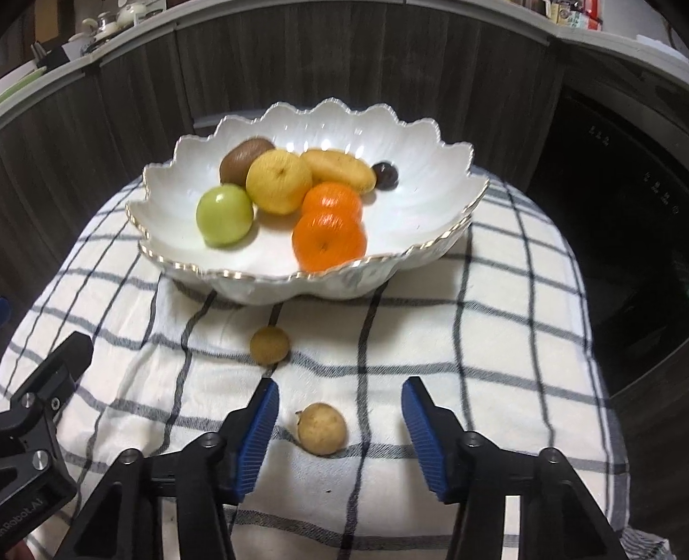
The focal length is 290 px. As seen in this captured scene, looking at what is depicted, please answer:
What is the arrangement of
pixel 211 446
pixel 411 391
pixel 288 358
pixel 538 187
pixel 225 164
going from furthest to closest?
pixel 538 187 → pixel 225 164 → pixel 288 358 → pixel 411 391 → pixel 211 446

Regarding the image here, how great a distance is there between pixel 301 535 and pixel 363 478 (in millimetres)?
45

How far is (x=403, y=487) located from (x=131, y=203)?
25.4cm

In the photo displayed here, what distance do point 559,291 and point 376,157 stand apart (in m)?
0.230

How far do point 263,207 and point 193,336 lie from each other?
0.368 feet

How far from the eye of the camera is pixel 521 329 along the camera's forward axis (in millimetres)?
184

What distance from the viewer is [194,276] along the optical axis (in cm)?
14.2

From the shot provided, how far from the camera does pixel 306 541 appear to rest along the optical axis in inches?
3.81

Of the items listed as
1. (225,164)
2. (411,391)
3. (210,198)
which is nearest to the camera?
(411,391)

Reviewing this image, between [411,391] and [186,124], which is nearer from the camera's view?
[411,391]

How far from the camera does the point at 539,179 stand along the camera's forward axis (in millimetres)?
616

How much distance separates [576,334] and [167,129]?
107.3 centimetres

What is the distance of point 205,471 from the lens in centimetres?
5.7

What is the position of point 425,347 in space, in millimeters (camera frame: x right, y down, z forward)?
(52, 42, 176)

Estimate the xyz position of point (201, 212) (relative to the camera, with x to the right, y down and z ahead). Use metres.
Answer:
(-0.110, -0.055, 0.201)

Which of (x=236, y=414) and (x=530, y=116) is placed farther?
(x=530, y=116)

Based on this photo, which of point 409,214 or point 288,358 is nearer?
point 288,358

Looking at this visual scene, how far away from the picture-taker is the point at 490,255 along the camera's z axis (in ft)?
0.767

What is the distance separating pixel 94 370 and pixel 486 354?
0.937ft

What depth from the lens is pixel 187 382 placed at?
152 millimetres

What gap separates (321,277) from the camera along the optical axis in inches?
5.15

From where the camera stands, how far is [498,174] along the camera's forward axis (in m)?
0.710

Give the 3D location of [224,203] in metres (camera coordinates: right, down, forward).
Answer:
(-0.090, -0.060, 0.200)
